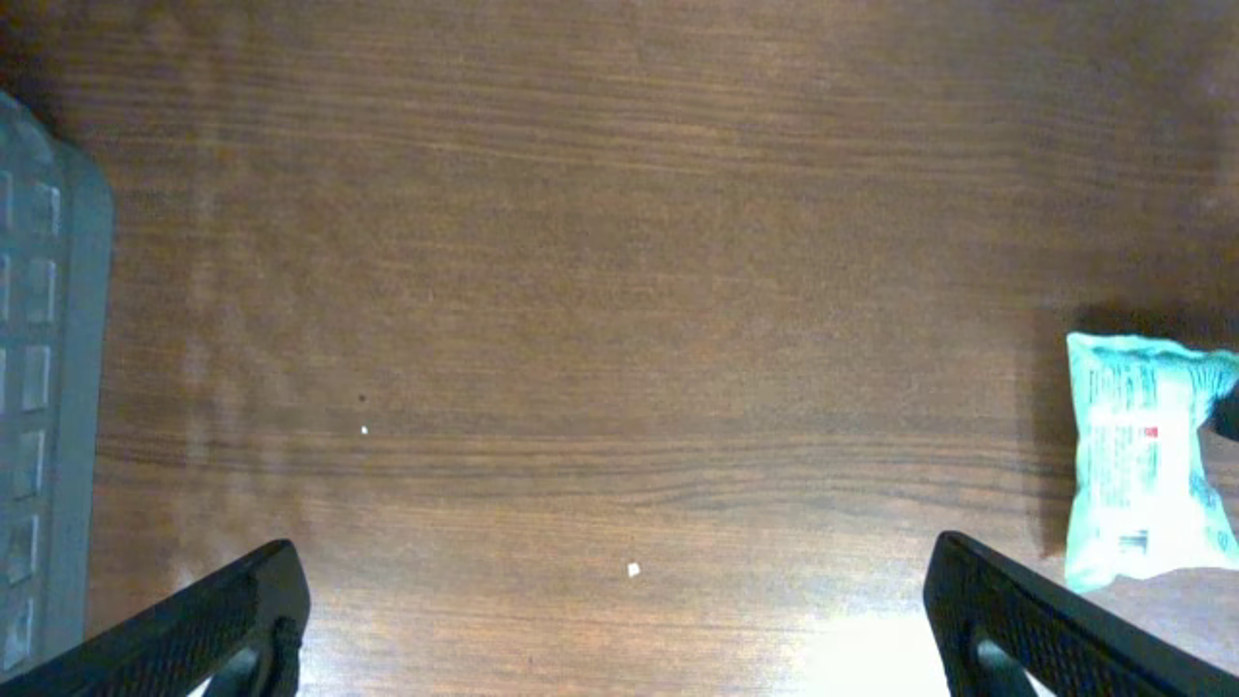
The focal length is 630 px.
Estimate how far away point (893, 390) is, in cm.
32.1
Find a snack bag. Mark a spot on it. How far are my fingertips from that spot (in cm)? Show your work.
Where the fingertips would meet: pixel (616, 572), depth: about 9.5 cm
Snack bag: pixel (1150, 525), depth: about 29.3 cm
Forward = object depth - fingertip depth = 29.3 - 9.5 = 19.8 cm
Right of the fingertips: about 25.0 cm
Down from the fingertips: about 4.9 cm
Total distance = sqrt(forward^2 + right^2 + down^2) = sqrt(19.8^2 + 25.0^2 + 4.9^2) = 32.3 cm
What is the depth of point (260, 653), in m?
0.083
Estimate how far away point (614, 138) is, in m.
0.316
